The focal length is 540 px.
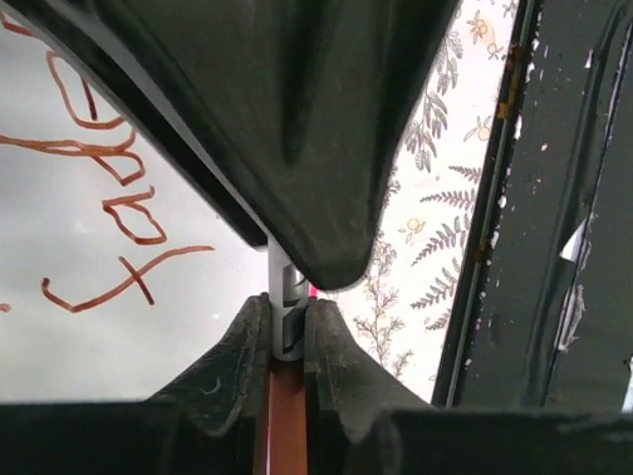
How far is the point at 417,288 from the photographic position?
0.367 m

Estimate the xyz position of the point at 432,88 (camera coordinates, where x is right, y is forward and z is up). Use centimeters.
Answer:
(7.3, 34.2, 9.3)

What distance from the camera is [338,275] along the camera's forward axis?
0.365 feet

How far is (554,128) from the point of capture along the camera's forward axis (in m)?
0.351

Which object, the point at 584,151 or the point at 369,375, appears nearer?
the point at 369,375

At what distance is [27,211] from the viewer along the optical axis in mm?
213

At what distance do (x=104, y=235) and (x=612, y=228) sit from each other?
319mm

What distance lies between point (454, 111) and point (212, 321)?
20.0 cm

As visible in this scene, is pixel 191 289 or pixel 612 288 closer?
pixel 191 289

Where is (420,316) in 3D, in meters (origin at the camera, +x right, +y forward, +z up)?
(0.071, 0.371, -0.054)

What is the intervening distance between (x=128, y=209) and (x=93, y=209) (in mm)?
17

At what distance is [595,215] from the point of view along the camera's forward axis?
1.189ft

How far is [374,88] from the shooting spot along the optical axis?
9.9 cm

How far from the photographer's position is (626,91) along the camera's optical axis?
348mm

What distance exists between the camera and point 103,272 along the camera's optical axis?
234 millimetres

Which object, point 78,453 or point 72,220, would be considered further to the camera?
point 72,220

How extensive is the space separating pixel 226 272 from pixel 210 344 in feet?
0.127

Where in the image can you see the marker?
(284, 419)
